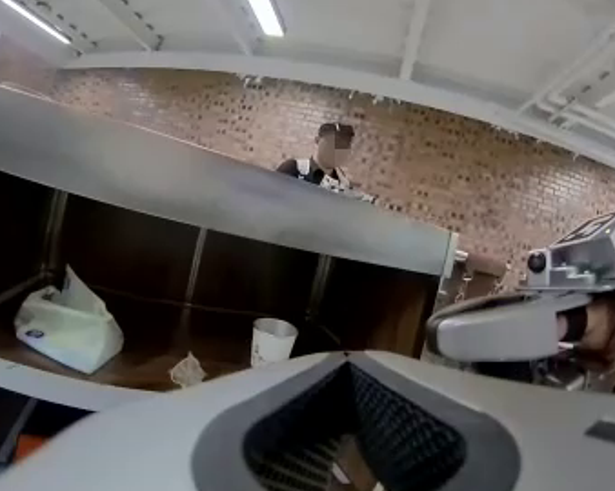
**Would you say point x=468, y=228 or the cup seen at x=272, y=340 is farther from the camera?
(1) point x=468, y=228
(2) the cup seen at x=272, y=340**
1

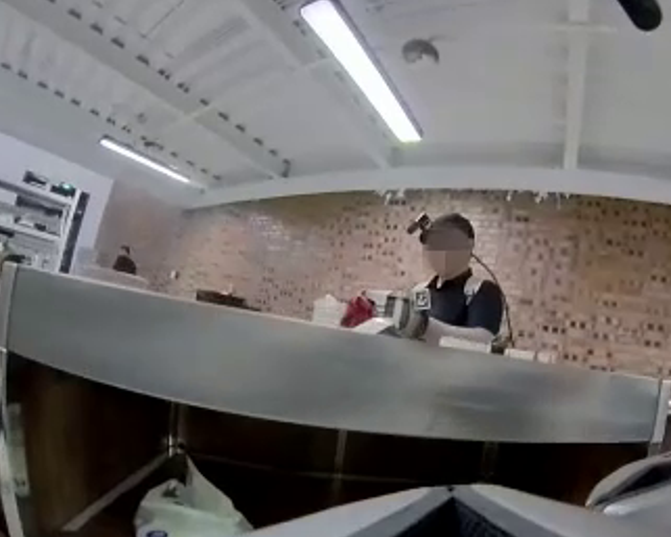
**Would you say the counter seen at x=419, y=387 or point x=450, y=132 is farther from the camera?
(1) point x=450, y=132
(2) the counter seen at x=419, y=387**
1

